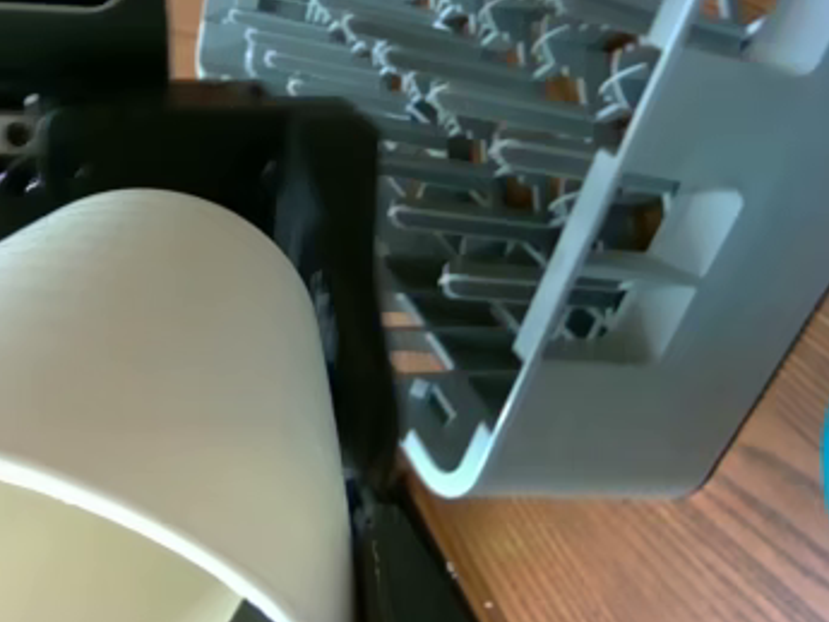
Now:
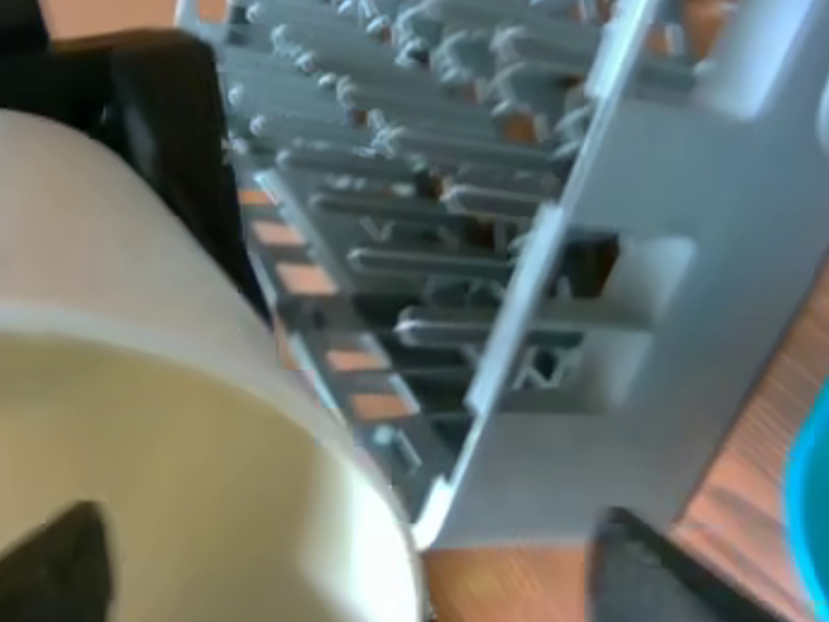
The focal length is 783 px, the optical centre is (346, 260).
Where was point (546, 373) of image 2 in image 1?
[581, 332]
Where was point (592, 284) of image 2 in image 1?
[637, 240]
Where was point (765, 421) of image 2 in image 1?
[801, 381]
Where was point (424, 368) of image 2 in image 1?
[458, 327]
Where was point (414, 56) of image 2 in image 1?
[450, 22]
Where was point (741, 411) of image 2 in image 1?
[777, 372]
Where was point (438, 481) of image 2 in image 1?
[479, 429]
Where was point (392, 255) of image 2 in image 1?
[430, 214]
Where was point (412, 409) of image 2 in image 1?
[446, 366]
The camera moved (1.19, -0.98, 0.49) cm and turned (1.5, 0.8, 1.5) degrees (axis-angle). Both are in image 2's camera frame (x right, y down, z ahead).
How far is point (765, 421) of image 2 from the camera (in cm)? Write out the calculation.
Match in image 1: (801, 381)
Lens distortion: small
Without the rotation = (801, 381) rotated by (-1.5, -0.8, -1.5) degrees = (792, 389)
Shift in y = 389 - 421 = -32 px
Pixels from centre = 389 - 260 = 129 px
Depth = (focal length * move down - pixels from centre * move ahead) / shift = (783 * (-0.98) - 129 * 0.49) / (-32) = (-767.34 - 63.21) / (-32) = -830.55 / (-32) = 26.0 cm
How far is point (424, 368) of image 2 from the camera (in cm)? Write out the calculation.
Match in image 1: (458, 327)
Lens distortion: small
Without the rotation = (458, 327) rotated by (-1.5, -0.8, -1.5) degrees = (449, 345)
Shift in x = 449 - 424 = 25 px
Pixels from centre = 449 - 346 = 103 px
Depth = (focal length * move right - pixels from centre * move ahead) / shift = (783 * 1.19 - 103 * 0.49) / 25 = (931.77 - 50.47) / 25 = 881.3 / 25 = 35.3 cm
